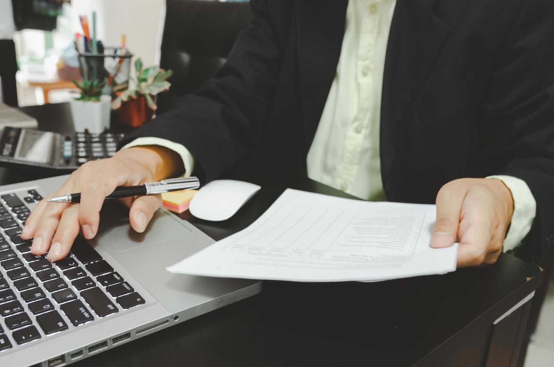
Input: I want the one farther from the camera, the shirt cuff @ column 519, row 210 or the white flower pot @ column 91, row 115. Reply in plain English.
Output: It would be the white flower pot.
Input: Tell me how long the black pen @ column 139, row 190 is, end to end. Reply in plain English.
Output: About 147 millimeters, I think.
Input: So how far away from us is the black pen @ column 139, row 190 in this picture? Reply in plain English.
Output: Estimated at 596 millimeters.
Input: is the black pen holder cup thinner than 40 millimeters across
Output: nope
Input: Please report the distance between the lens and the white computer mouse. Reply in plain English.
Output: Maybe 636 millimeters.
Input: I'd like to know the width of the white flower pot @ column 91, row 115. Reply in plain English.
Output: Roughly 55 millimeters.
